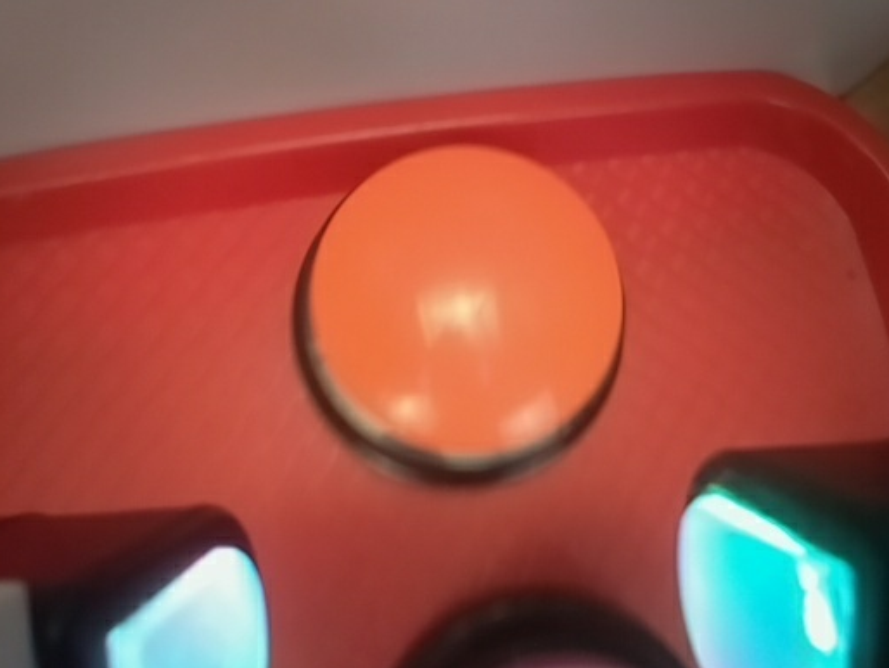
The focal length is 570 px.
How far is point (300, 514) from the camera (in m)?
0.149
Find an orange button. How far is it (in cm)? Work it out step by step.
Position in the image: (462, 293)
Edges: (462, 146), (462, 475)
Span in the image = 475 - 146 = 329 px
Actual span ≈ 7.8 cm
Distance = focal length · actual span / span in the image = 570 · 7.8 / 329 = 13.5 cm
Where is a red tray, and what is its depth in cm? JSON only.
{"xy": [128, 372], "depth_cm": 15.2}
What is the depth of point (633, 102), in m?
0.166
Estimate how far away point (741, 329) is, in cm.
17.1
